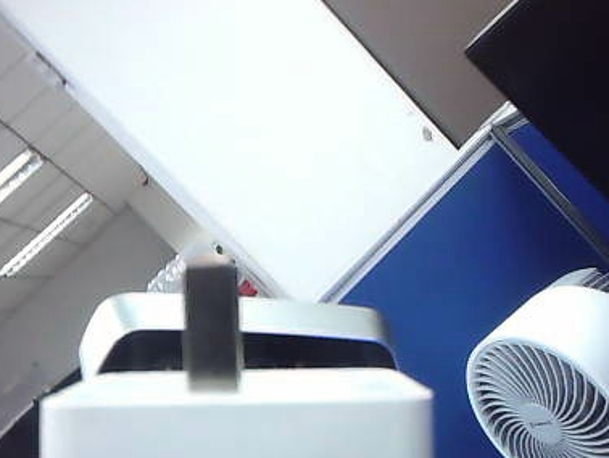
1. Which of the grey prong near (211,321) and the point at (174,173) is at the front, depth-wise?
The grey prong near (211,321)
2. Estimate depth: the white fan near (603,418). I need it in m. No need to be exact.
0.61 m
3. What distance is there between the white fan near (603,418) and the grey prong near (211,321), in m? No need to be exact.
0.60 m
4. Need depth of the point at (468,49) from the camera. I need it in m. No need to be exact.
0.44 m
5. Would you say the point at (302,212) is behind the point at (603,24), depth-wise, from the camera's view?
Yep
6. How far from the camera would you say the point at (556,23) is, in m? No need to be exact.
0.38 m
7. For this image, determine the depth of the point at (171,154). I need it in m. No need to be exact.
1.64 m
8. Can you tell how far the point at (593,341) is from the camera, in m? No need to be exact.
0.60 m
